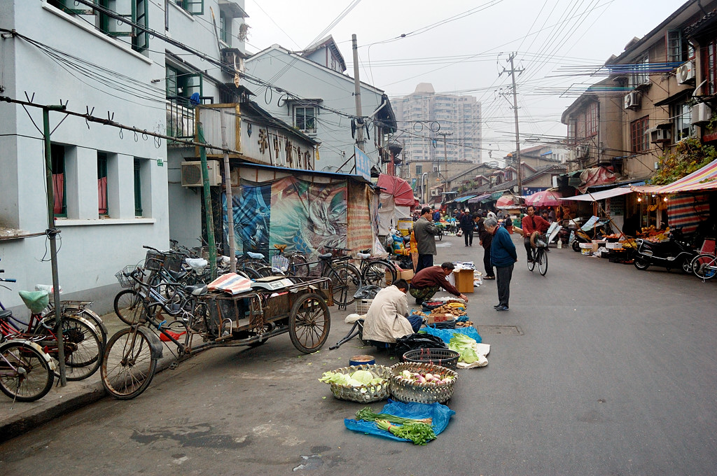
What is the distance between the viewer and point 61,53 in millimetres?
9047

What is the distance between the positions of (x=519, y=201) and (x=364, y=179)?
24.4m

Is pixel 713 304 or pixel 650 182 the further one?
pixel 650 182

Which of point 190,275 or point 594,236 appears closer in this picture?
point 190,275

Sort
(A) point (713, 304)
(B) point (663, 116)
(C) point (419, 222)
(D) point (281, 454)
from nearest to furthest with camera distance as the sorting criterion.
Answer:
(D) point (281, 454) → (A) point (713, 304) → (C) point (419, 222) → (B) point (663, 116)

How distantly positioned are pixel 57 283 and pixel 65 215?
14.1ft

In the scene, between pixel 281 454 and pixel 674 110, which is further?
pixel 674 110

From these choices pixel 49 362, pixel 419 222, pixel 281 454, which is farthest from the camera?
pixel 419 222

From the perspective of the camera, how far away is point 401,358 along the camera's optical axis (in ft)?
22.0

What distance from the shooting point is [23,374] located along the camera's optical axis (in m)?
5.44

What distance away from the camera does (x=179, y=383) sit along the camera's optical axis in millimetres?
6328

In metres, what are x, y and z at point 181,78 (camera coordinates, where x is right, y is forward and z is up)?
(-5.80, 16.56, 5.23)

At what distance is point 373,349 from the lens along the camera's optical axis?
7.30 meters

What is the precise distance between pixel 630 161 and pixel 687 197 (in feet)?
28.7

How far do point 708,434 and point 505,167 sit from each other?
59.6 m

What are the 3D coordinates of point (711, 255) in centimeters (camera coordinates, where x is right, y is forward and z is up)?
(927, 1332, -45)

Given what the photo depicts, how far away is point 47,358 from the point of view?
550 centimetres

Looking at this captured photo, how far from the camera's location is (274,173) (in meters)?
13.3

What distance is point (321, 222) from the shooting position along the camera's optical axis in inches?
576

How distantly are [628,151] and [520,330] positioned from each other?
2180 centimetres

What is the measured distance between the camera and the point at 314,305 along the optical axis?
754cm

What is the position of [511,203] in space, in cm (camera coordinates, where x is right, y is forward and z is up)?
(1221, 4044, 277)

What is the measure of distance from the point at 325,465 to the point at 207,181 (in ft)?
23.8
